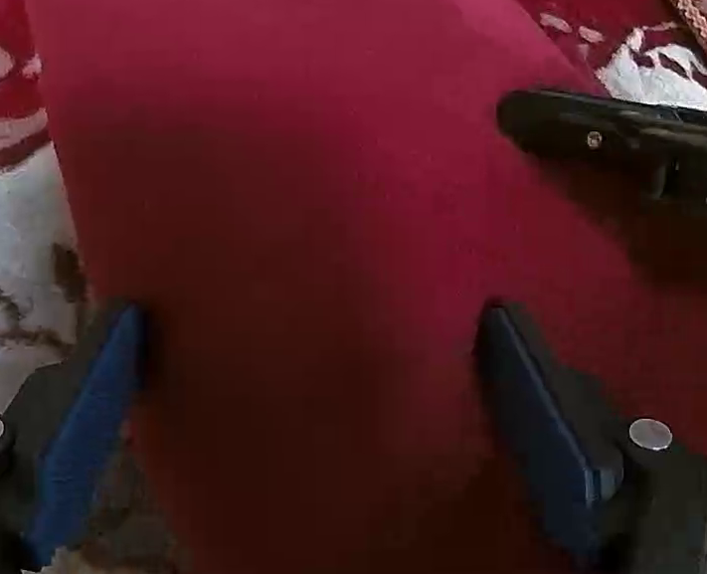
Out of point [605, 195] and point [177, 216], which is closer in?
point [177, 216]
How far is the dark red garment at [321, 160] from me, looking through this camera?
13.3 cm
